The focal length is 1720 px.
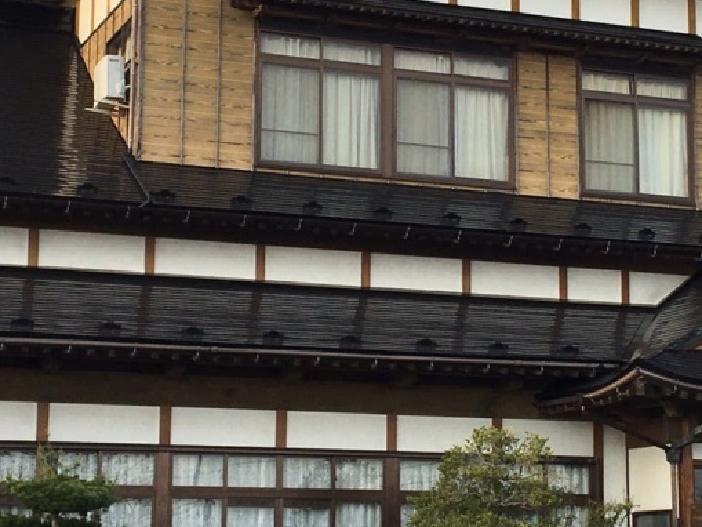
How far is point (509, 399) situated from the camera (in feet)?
70.9

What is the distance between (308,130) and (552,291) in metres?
3.83

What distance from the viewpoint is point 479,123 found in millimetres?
23140

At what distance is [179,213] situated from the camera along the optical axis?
20.6 meters

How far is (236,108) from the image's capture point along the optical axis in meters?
21.9

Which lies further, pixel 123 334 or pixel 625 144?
pixel 625 144

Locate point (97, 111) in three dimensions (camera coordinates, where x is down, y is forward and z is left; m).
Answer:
(-2.01, 22.86, 3.33)

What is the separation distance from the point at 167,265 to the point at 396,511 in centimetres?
407

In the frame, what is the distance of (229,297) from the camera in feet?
69.2

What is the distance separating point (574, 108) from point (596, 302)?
2.78 m

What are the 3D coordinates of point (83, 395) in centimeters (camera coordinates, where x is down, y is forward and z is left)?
(151, 2010, 306)

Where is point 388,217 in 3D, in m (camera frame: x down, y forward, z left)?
(-0.58, 21.46, -0.46)

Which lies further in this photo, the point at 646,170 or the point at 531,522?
the point at 646,170

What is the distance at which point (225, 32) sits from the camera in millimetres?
22022

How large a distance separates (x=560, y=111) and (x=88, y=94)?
6.40 metres

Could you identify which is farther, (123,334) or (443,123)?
(443,123)

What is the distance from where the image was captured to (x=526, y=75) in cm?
2331

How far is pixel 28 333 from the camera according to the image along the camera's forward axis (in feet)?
61.8

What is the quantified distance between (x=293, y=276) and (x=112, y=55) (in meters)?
3.69

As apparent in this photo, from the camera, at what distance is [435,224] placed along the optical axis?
21.6 m

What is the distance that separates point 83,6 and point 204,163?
4.52m
